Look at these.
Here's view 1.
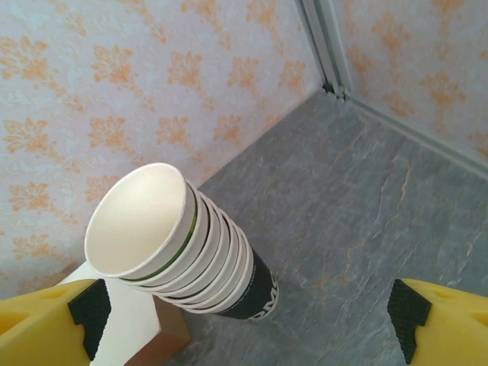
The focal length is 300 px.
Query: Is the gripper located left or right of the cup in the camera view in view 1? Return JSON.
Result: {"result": "right"}
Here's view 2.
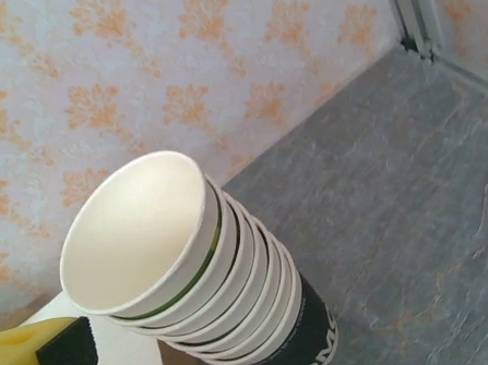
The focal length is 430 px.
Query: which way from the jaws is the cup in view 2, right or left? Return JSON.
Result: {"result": "left"}
